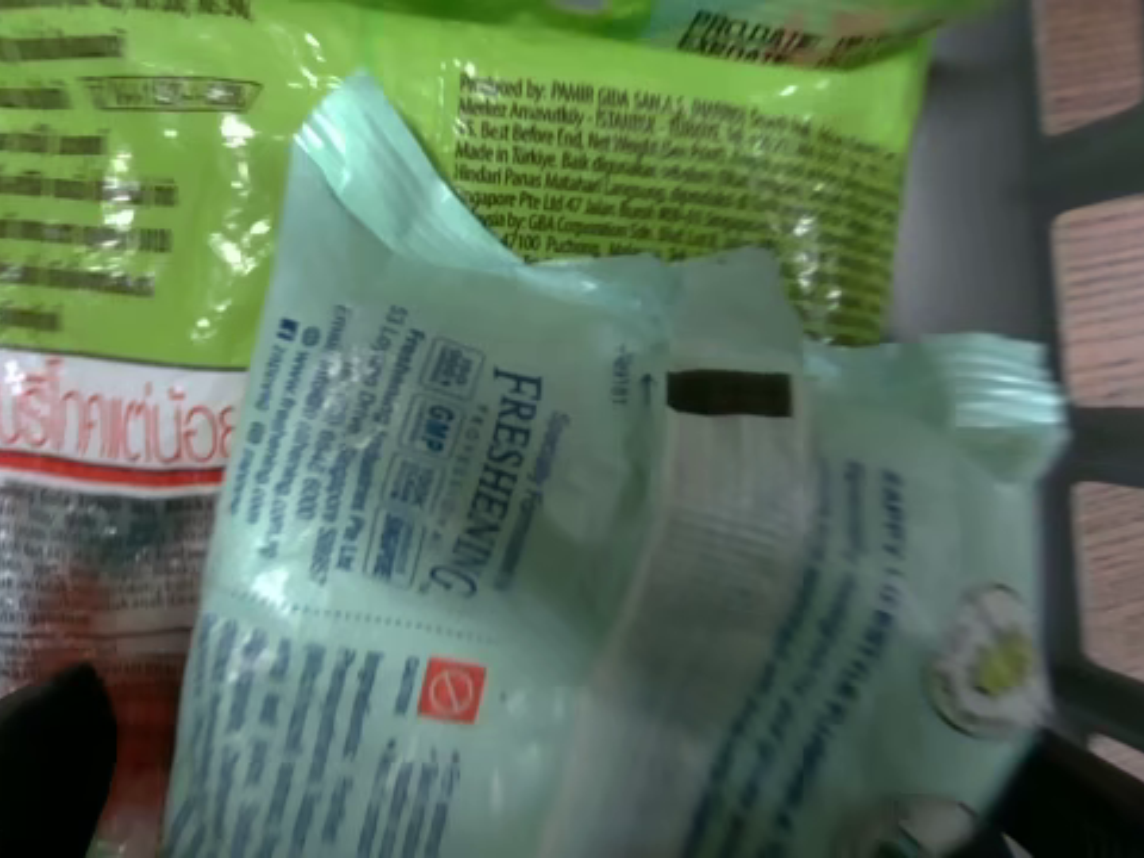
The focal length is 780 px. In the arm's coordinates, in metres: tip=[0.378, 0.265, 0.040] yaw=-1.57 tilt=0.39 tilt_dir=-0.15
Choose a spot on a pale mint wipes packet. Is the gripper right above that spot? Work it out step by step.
Pale mint wipes packet: pixel (589, 630)
Where the gripper would land: (492, 705)
Gap right in the image ~ 0.007 m
Gap up in the image ~ 0.018 m
Image right, in the arm's axes = (cos(yaw), sin(yaw)) = (cos(-1.57), sin(-1.57)) = (0.001, -1.000)
Image up, in the arm's axes = (-sin(yaw), cos(yaw)) = (1.000, 0.001)
Move = gap right * image right + gap up * image up = 0.007 * (0.001, -1.000) + 0.018 * (1.000, 0.001) = (0.018, -0.007) m
Goal = tip + move = (0.378, 0.265) + (0.018, -0.007) = (0.396, 0.258) m
Distance to move = sqrt(0.018**2 + (-0.007)**2) = 0.019 m
Lined up (within 0.02 m)? 0.019 < 0.02, so yes
